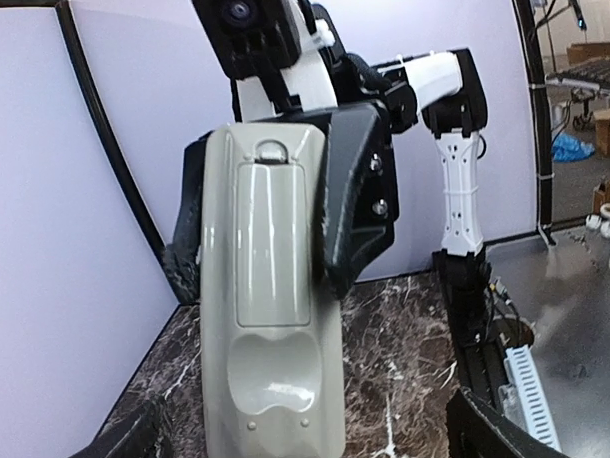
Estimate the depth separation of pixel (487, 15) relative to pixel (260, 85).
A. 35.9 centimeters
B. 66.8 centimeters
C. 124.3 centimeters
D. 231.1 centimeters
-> A
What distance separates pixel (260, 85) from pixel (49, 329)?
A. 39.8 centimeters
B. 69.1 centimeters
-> B
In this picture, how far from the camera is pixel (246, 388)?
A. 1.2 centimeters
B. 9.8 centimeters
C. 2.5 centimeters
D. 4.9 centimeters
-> B
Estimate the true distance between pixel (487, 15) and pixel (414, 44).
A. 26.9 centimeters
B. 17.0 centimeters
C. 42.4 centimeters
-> B
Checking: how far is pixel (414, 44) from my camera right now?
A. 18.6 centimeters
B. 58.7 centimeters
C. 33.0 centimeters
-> B
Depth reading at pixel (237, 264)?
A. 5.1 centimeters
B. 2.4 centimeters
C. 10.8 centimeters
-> C
